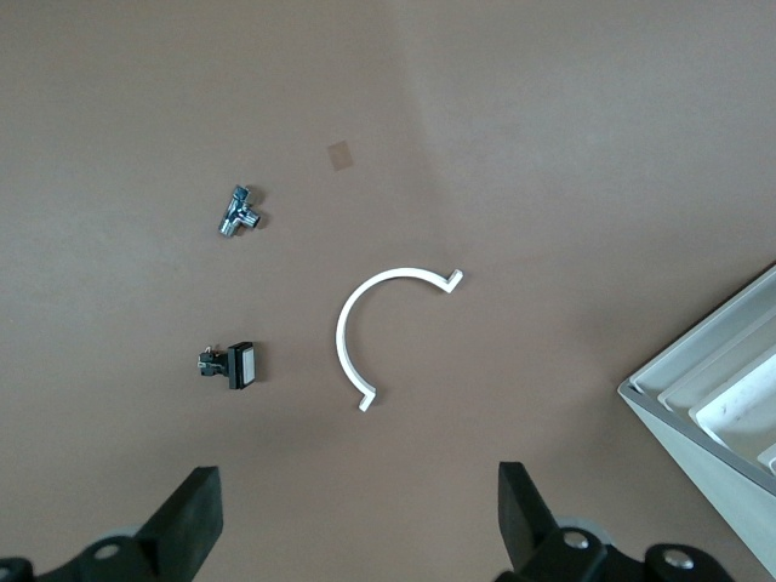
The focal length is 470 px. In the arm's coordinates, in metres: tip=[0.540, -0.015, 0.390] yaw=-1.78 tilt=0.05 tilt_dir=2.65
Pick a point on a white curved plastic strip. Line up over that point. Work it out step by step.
White curved plastic strip: at (449, 284)
Going straight down, the gripper lands at: (387, 304)
Offset right in the picture: about 0.071 m
Offset up in the picture: about 0.024 m
Picture right, in the arm's axes = (cos(yaw), sin(yaw)) = (cos(-1.78), sin(-1.78)) = (-0.208, -0.978)
Picture up, in the arm's axes = (-sin(yaw), cos(yaw)) = (0.978, -0.208)
Move = offset right * picture right + offset up * picture up = 0.071 * (-0.208, -0.978) + 0.024 * (0.978, -0.208) = (0.009, -0.074) m
Goal = tip + move = (0.540, -0.015) + (0.009, -0.074) = (0.549, -0.089) m
Distance to move = sqrt(0.009^2 + (-0.074)^2) = 0.075 m
Lined up to begin with (within 0.02 m)? 0.075 >= 0.02, so no
